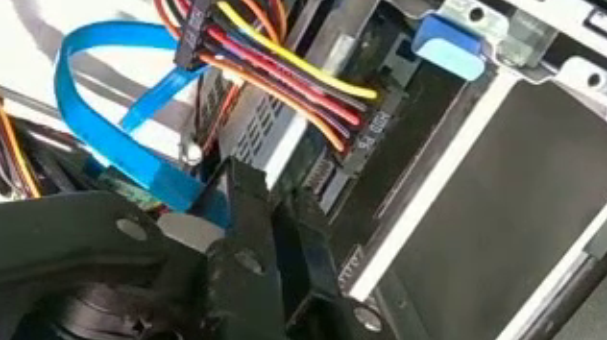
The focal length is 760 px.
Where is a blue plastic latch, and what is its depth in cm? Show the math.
Pixel: (438, 43)
Edges: (417, 32), (485, 64)
Size in pixels = √((485 − 417)² + (64 − 32)²) = 75 px
True size ≈ 1.7 cm
Depth = focal length × true size / size in pixels = 760 × 1.7 / 75 = 17.2 cm
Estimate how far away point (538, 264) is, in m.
0.234
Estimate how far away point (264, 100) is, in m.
0.237
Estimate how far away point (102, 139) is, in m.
0.180
